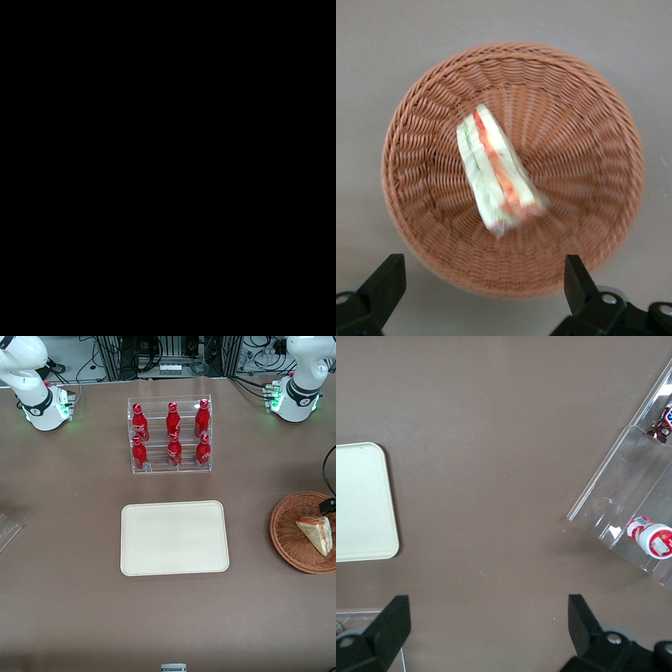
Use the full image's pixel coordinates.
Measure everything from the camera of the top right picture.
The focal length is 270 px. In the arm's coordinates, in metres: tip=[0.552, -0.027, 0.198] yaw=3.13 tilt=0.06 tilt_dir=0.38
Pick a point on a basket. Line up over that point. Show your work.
Basket: at (582, 147)
Going straight down, the gripper lands at: (496, 218)
Gap right in the image: about 0.095 m
Gap up in the image: about 0.048 m
Image right, in the arm's axes = (cos(yaw), sin(yaw)) = (cos(3.13), sin(3.13)) = (-1.000, 0.012)
Image up, in the arm's axes = (-sin(yaw), cos(yaw)) = (-0.012, -1.000)
Move = gap right * image right + gap up * image up = 0.095 * (-1.000, 0.012) + 0.048 * (-0.012, -1.000) = (-0.096, -0.047) m
Goal = tip + move = (0.552, -0.027) + (-0.096, -0.047) = (0.456, -0.074) m
Distance to move = sqrt((-0.096)^2 + (-0.047)^2) = 0.107 m
Lined up before the move (within 0.02 m)? 0.107 >= 0.02, so no
